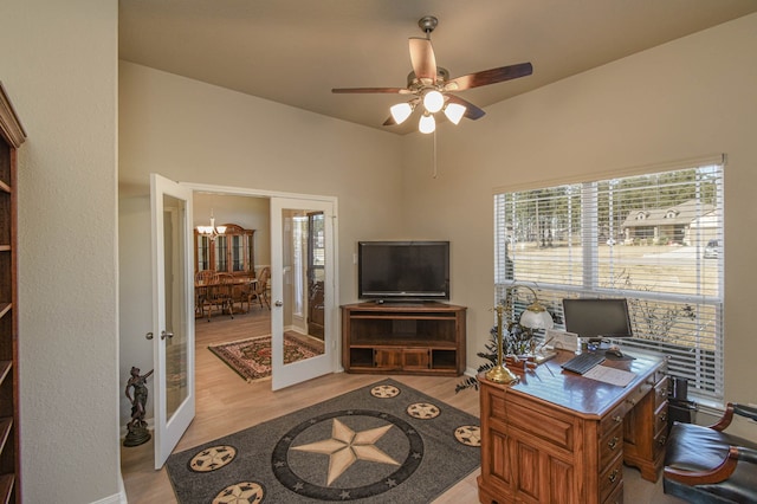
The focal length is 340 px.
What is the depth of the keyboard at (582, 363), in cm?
223.0
